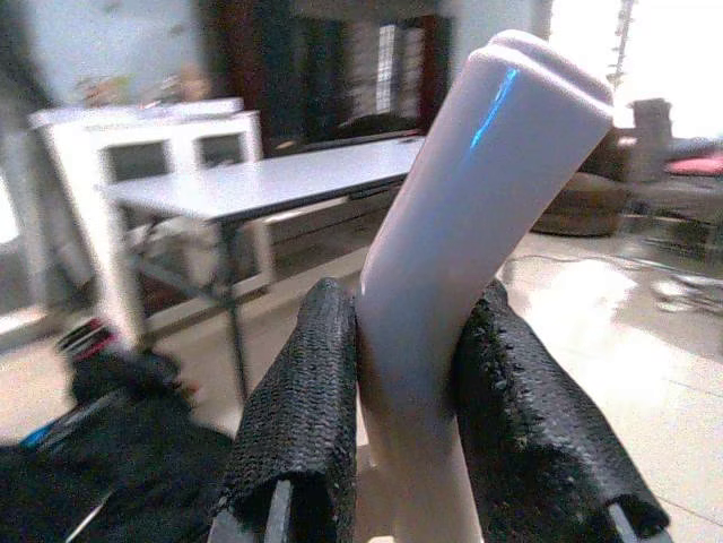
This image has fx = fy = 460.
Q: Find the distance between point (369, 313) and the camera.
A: Somewhere near 3 inches.
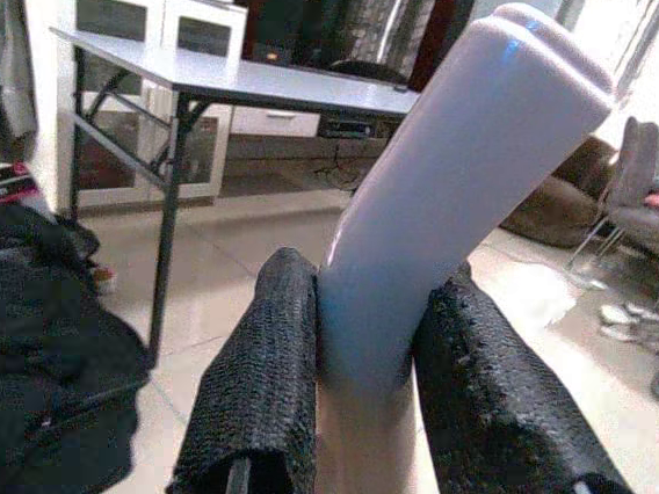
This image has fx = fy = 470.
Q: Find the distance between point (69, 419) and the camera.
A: Somewhere near 24 inches.
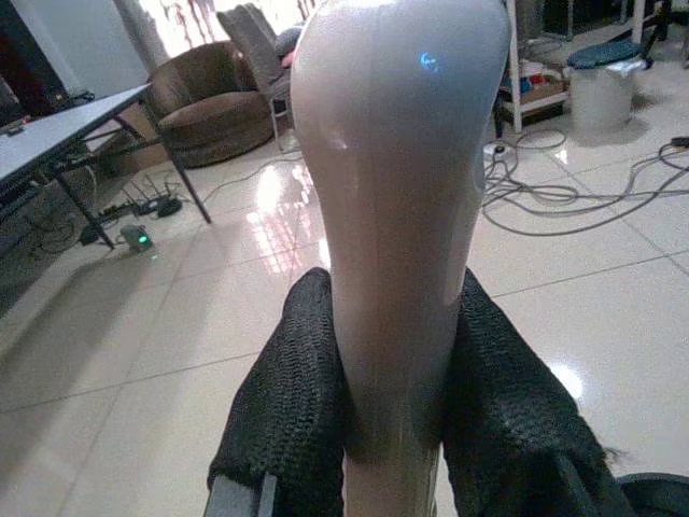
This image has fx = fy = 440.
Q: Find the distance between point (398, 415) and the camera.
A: Somewhere near 3 inches.
